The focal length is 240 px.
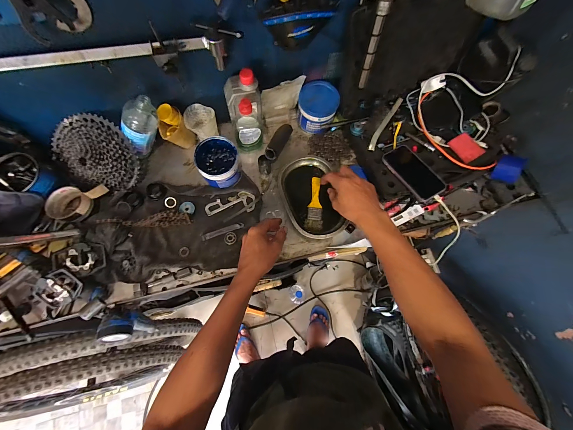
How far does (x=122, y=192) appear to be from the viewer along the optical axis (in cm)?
60.4

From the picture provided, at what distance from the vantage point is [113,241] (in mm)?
562

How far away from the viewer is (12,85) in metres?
0.45

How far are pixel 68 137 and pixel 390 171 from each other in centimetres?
75.5

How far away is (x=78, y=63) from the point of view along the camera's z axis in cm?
42.9

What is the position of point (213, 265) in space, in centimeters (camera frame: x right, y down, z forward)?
(-17.0, 11.6, 56.6)

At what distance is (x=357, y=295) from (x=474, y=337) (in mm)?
1068

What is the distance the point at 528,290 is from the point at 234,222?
0.89 metres

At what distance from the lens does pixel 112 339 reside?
504 mm

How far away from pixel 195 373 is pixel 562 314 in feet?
3.03

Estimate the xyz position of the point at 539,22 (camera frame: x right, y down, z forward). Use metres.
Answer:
(0.586, -0.446, 0.565)

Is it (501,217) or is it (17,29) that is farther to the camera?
(501,217)

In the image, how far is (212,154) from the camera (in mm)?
615

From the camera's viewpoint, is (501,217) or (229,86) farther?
(501,217)

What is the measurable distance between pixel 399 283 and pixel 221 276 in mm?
378

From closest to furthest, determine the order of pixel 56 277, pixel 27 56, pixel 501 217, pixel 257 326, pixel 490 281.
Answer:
1. pixel 27 56
2. pixel 56 277
3. pixel 501 217
4. pixel 490 281
5. pixel 257 326

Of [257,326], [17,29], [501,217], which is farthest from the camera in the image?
[257,326]

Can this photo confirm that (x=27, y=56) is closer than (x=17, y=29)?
No

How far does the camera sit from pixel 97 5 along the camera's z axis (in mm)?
387

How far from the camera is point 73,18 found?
0.39 metres

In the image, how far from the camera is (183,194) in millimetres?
613

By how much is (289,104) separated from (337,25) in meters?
0.22

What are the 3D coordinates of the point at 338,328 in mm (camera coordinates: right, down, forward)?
(275, 596, 1289)
